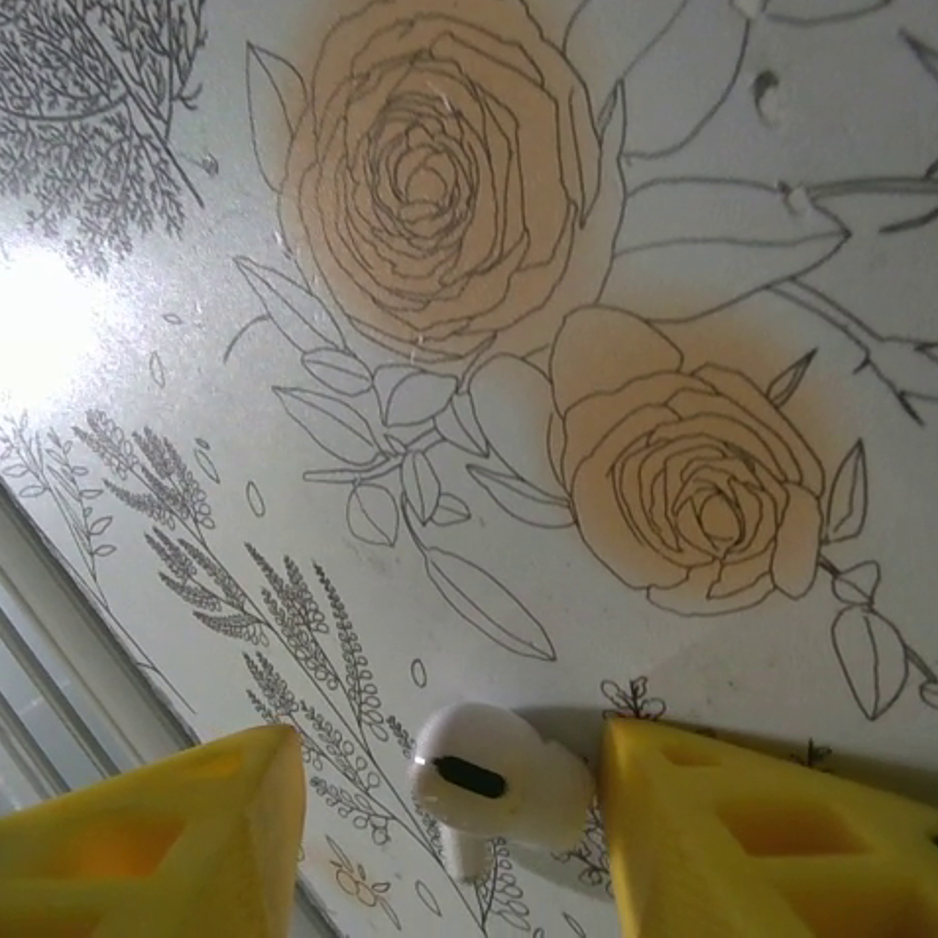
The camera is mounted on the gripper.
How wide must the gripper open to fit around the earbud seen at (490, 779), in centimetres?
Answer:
2.0 centimeters.
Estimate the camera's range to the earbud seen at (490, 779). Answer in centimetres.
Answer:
8.8 centimeters.
